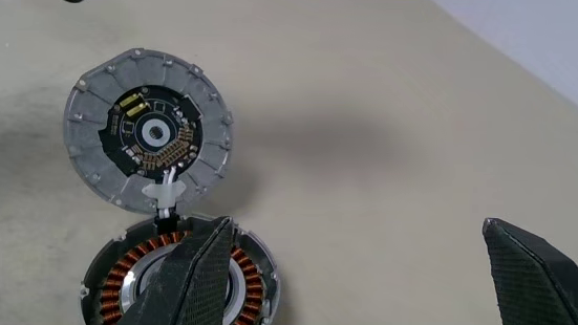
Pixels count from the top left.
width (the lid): 3.4in.
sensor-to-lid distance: 8.6in.
